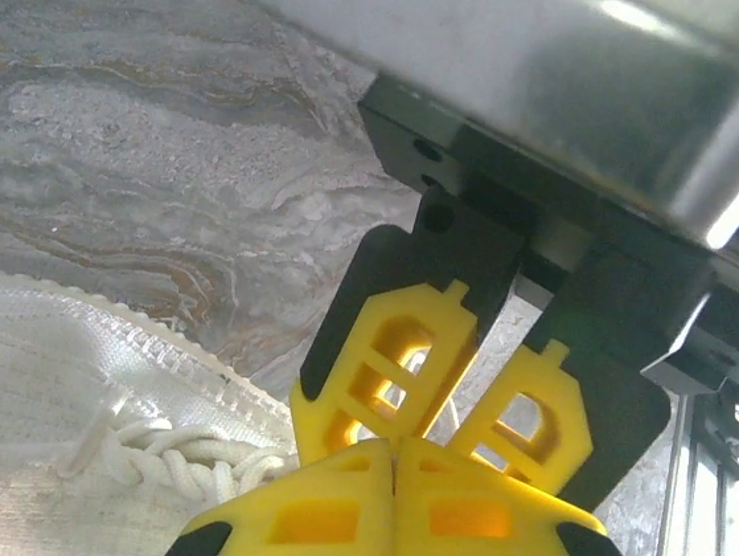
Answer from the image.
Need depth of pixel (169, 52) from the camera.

I'd estimate 11.7 inches.

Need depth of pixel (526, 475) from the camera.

I'd estimate 3.5 inches.

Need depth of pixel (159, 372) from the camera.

I'd estimate 7.1 inches.

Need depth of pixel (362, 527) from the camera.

I'd estimate 2.5 inches.

